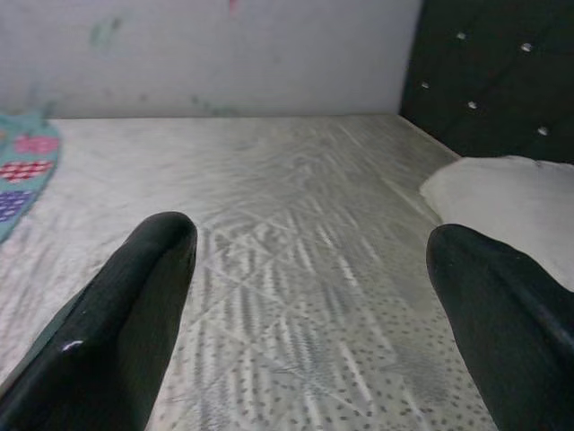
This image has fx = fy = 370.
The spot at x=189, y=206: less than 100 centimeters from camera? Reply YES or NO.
YES
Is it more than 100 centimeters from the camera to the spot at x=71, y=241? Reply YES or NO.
NO
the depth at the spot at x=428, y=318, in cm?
59.5 centimeters
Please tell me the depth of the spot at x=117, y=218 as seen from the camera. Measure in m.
0.768 meters
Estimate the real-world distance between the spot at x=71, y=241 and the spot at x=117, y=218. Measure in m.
0.101 meters
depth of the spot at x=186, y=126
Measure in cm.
124.1 centimeters
